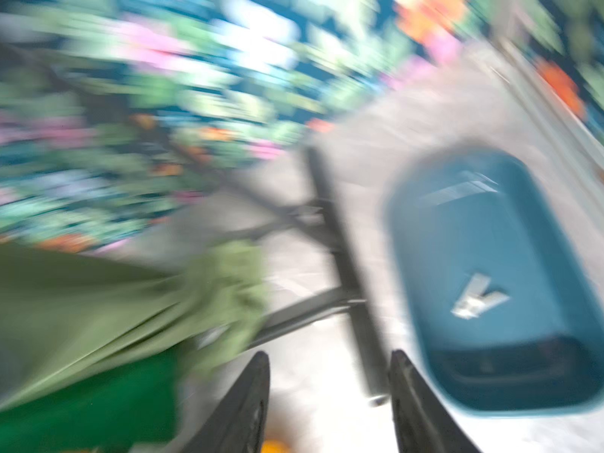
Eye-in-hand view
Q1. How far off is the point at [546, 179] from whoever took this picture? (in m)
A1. Estimated at 0.296 m.

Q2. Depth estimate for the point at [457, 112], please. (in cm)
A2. 38.1 cm or so.

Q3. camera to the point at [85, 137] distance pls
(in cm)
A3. About 48.2 cm.

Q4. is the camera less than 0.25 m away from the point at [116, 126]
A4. no

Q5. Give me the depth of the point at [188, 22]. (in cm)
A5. The depth is 34.5 cm.

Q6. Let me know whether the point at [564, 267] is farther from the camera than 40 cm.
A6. no

